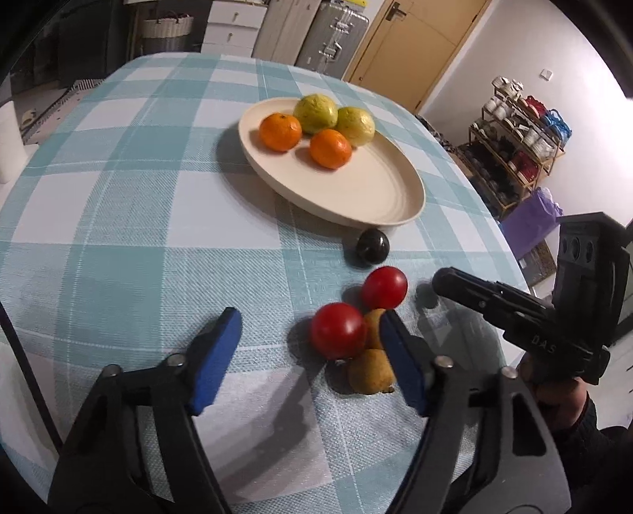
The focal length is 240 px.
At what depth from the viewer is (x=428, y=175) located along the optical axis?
33.3cm

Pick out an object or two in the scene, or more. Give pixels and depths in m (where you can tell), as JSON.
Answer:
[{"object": "cream oval plate", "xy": [368, 198], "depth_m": 0.226}, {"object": "shelf", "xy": [512, 137]}, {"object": "dark plum", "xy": [372, 246], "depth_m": 0.168}]

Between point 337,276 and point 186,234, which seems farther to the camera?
point 337,276

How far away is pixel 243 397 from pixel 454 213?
1.096 feet

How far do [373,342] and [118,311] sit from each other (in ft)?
0.479

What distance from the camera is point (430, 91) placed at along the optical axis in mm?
1999

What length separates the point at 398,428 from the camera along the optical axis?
0.117 metres

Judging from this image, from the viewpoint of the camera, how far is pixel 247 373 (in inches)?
4.39

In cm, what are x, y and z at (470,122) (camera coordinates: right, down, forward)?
(151.2, -118.2, 169.5)

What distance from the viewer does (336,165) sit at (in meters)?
0.217

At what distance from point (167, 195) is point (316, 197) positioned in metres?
0.118

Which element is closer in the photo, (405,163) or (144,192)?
(144,192)

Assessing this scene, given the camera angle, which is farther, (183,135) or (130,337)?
(183,135)

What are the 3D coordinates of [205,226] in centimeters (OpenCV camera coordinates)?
(-6.9, -1.4, 15.0)

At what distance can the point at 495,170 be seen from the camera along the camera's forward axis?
1.352 m

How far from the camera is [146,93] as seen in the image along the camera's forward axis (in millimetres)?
216

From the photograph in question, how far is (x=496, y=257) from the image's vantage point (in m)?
0.292

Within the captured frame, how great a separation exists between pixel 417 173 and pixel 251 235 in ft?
0.651
